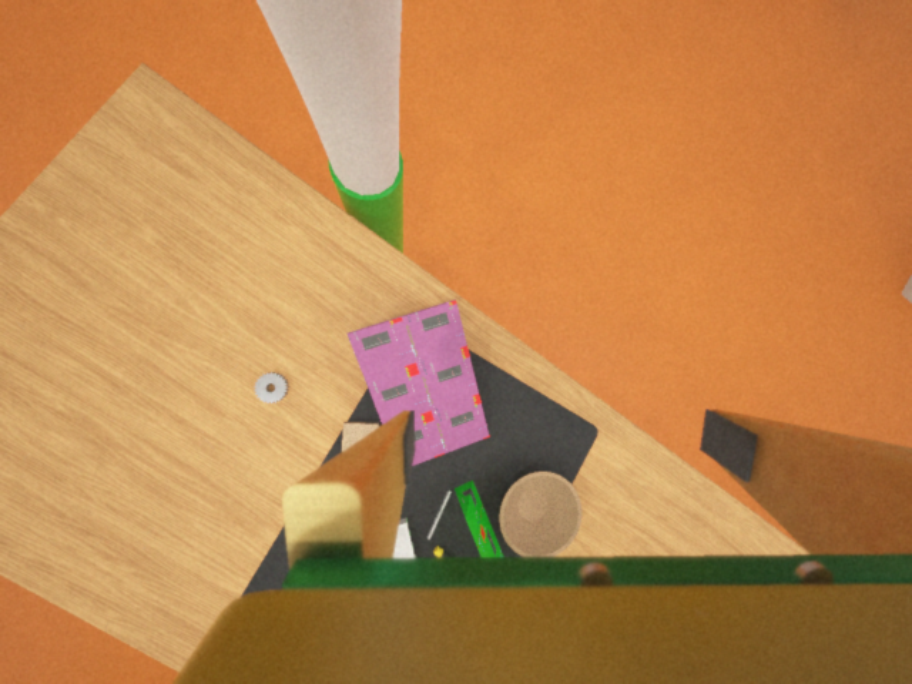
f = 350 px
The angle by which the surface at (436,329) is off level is 23 deg.
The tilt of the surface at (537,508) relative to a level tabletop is 1 deg.
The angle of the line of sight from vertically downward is 9 deg.
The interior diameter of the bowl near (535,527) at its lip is 9.6 cm.
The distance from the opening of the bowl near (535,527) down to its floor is 3.0 cm.
